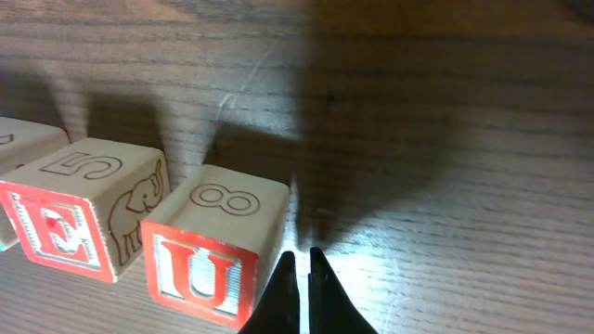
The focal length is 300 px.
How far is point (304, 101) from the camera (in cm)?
8.0
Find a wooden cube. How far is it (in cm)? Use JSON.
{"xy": [30, 139], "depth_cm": 9.4}
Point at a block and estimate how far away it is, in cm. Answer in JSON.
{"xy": [79, 196], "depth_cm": 7.3}
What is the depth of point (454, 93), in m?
0.071
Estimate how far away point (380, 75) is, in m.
0.073
